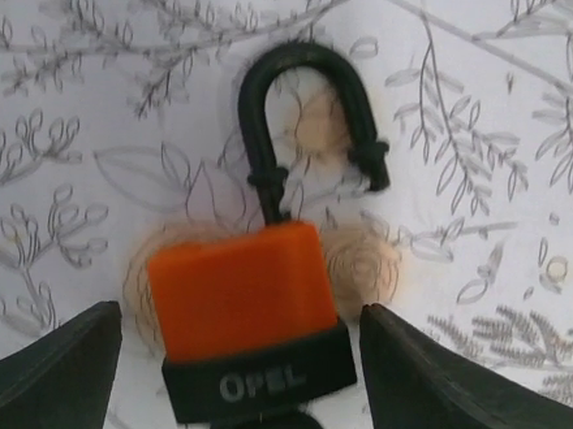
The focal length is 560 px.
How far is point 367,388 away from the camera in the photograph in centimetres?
14.1

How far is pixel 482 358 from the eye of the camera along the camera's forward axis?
15.8 centimetres

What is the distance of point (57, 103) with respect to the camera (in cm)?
13.7

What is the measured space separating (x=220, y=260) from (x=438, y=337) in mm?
67

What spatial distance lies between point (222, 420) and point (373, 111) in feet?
0.278

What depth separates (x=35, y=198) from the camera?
5.51 inches

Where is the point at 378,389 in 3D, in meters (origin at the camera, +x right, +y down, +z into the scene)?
(0.021, 0.041, 0.131)

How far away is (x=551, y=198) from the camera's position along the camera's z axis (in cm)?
15.2

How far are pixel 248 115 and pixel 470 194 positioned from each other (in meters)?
0.062

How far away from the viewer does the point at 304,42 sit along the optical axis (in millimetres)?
138

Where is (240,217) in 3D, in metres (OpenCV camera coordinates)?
(-0.012, 0.001, 0.145)

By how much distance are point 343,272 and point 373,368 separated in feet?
0.090

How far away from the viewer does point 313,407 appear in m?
0.156

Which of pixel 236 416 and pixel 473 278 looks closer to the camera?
pixel 236 416

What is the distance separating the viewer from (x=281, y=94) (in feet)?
0.463

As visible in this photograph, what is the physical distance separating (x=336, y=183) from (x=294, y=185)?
0.011m

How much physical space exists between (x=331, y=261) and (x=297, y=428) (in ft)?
0.142

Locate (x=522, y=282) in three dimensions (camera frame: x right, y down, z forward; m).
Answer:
(0.064, 0.019, 0.155)

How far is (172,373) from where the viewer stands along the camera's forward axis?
0.424ft

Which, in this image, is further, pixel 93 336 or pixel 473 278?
pixel 473 278
